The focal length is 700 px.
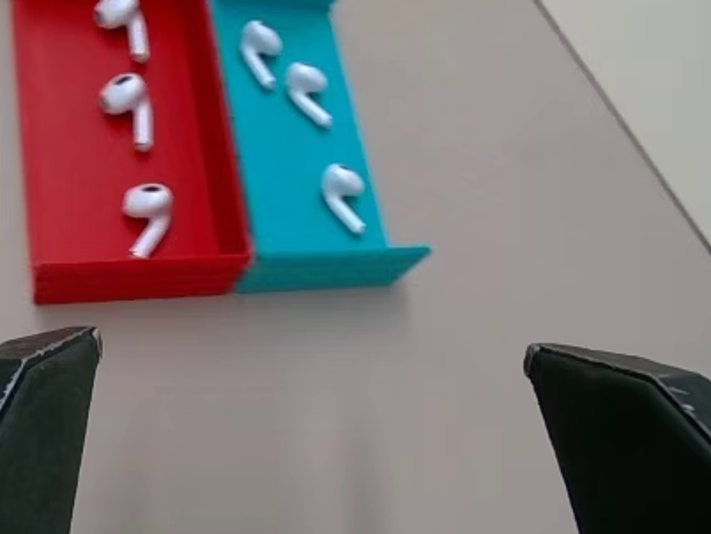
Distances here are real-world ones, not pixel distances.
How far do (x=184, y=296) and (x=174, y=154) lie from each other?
0.196ft

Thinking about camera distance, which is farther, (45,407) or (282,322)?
(282,322)

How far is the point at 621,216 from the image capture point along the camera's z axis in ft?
1.248

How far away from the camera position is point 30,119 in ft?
0.842

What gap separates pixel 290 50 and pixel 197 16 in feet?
0.173

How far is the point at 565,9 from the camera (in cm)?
42.8

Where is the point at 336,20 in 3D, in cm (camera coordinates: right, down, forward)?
(-1.0, -11.9, 34.7)

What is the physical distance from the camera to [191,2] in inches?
11.49

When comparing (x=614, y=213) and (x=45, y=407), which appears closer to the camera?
(x=45, y=407)

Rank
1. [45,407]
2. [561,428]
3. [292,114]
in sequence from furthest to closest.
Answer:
[292,114] > [561,428] > [45,407]

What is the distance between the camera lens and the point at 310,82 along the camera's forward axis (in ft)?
1.024

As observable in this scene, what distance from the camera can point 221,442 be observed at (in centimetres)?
24.2

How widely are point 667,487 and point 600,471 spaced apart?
0.043 ft

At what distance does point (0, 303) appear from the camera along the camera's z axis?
0.228m

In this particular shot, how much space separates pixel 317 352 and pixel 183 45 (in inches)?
5.65

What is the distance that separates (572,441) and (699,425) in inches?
0.97

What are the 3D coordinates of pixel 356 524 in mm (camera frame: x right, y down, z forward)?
(0, 94, 251)

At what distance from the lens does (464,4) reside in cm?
39.4

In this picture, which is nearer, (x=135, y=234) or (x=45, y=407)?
(x=45, y=407)

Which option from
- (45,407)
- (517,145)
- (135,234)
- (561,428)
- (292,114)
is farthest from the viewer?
(517,145)

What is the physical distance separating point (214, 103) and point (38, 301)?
101 millimetres

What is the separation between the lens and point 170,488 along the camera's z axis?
0.228 meters

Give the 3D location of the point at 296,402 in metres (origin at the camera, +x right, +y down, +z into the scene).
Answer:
(-0.022, 0.051, 0.260)
